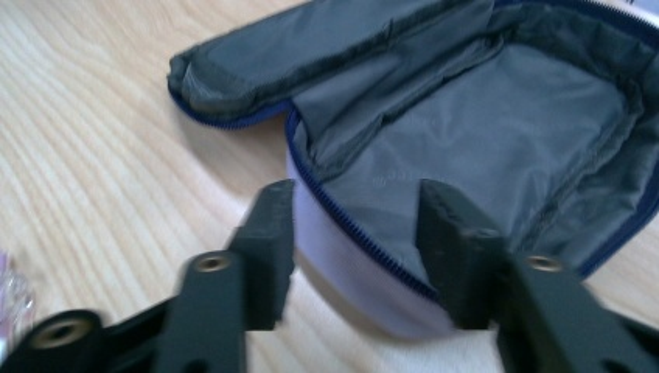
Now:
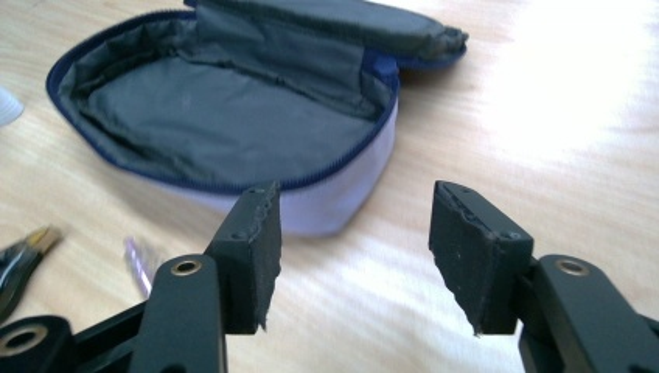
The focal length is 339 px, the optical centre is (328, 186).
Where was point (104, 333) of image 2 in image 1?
on the gripper
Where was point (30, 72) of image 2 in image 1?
out of view
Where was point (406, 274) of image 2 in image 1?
out of view
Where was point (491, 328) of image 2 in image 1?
on the gripper
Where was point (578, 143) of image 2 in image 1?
hidden
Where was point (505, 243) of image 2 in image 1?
on the gripper
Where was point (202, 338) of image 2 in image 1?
on the gripper
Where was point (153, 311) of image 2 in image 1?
on the gripper
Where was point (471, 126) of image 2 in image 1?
hidden
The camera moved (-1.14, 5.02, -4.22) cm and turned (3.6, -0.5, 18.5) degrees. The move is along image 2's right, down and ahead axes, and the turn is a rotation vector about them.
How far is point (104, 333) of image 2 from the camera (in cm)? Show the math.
Match in image 1: it moves with the camera, so can't triangulate
Depth by eye ≈ 6.1 cm
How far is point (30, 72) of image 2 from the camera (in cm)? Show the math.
Match in image 1: out of view, so can't triangulate
Depth by eye ≈ 30.4 cm
